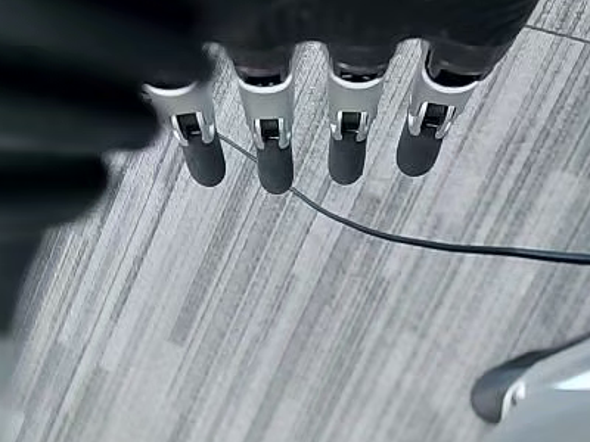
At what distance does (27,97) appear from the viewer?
0.226ft

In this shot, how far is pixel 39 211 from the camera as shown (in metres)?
0.080

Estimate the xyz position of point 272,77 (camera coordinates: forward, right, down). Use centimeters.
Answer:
(13.3, -0.7, -3.9)

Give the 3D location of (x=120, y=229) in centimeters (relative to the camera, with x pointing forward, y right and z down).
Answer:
(76.3, -29.4, 1.3)

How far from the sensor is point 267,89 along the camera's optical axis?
0.456 feet

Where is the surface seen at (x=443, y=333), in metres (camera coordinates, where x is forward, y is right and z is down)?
(0.601, 0.188, 0.145)

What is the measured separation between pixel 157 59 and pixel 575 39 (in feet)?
2.233

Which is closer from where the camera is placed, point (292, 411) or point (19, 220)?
point (19, 220)

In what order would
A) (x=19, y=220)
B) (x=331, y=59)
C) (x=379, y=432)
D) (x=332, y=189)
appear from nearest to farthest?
(x=19, y=220) < (x=331, y=59) < (x=379, y=432) < (x=332, y=189)

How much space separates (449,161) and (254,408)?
1.412 feet

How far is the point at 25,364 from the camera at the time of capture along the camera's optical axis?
0.771 metres

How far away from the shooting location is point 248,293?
2.235 feet

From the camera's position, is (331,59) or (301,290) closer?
(331,59)

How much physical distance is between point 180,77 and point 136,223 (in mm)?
723

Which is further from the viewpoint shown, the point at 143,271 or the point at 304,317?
the point at 143,271

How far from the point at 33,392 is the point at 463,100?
86.6 cm

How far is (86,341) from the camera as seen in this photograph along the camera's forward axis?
0.745 meters

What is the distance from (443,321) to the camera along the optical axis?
0.604 m

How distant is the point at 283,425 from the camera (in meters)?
0.634

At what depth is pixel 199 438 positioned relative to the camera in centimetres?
66.3

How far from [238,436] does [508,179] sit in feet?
1.649

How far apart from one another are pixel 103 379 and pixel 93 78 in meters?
0.764

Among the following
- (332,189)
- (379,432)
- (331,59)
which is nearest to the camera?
(331,59)
